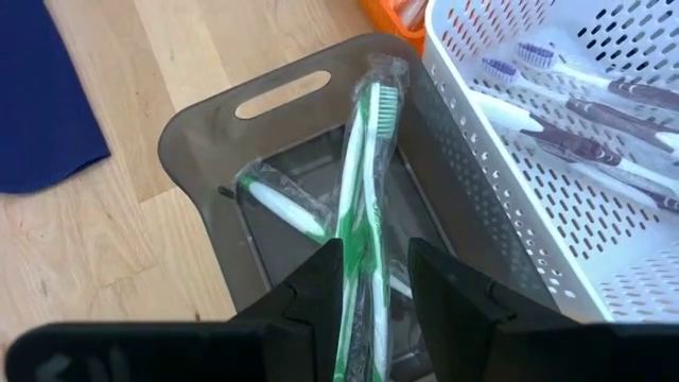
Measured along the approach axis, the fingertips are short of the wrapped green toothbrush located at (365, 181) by 3.7 inches.
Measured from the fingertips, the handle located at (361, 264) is 3.9 inches away.
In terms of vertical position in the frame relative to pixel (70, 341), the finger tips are further up.
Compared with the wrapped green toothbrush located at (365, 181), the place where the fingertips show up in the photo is lower.
